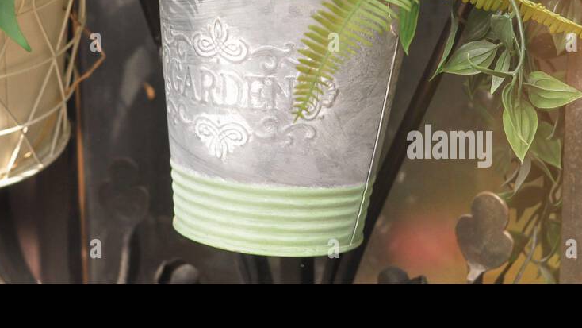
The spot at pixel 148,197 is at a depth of 101.8 cm.
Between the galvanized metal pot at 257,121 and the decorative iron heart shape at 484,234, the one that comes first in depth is the galvanized metal pot.
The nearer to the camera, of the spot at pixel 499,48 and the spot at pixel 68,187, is the spot at pixel 499,48.
